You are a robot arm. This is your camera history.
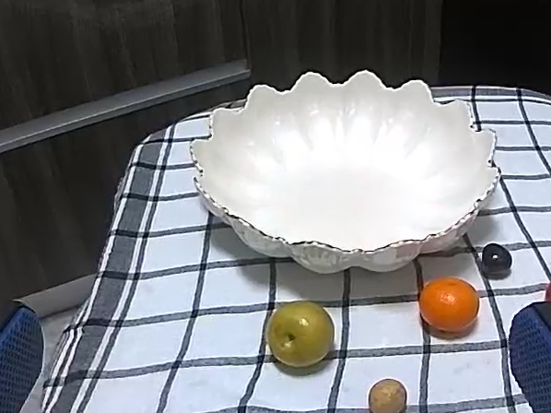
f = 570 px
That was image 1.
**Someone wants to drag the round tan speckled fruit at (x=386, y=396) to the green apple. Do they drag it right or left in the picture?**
left

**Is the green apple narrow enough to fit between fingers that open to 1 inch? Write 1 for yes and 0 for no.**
0

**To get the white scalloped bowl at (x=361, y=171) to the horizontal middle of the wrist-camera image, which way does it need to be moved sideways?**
left

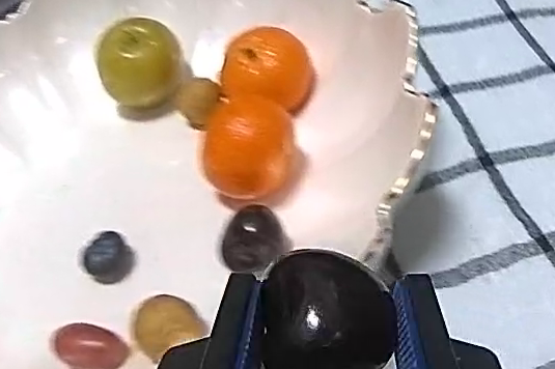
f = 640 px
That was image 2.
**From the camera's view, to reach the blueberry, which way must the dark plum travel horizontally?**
left

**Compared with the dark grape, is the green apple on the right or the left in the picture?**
left

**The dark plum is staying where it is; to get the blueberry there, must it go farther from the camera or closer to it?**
closer

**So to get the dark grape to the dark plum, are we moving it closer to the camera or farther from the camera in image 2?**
closer

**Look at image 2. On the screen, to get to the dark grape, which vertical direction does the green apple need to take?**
down

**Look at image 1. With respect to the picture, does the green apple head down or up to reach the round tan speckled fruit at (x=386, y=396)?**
down

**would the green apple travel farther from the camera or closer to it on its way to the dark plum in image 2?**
closer

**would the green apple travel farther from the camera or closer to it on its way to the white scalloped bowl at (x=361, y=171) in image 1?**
farther

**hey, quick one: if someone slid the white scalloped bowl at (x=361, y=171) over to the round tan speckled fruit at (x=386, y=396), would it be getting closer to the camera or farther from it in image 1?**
closer

